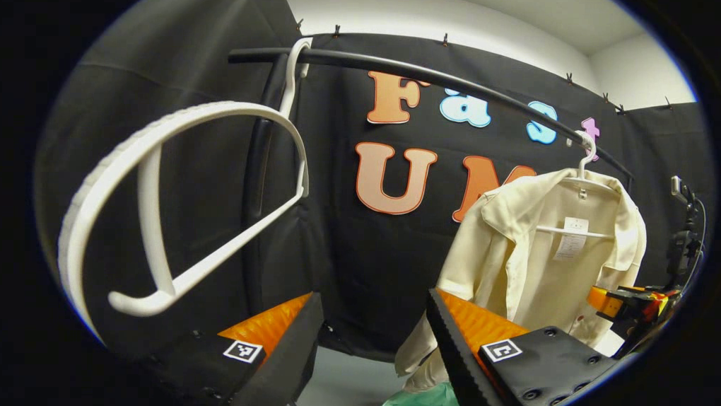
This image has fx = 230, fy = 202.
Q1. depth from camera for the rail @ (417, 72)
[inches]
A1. Approximately 8.0 in.

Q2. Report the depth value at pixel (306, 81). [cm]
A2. Approximately 93.0 cm.

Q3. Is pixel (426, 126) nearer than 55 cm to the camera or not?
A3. Nope.

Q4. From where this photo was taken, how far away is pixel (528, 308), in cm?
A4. Approximately 30.0 cm.

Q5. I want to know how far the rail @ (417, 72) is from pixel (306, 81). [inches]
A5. Approximately 37.0 in.

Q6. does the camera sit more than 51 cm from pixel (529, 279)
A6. Nope.

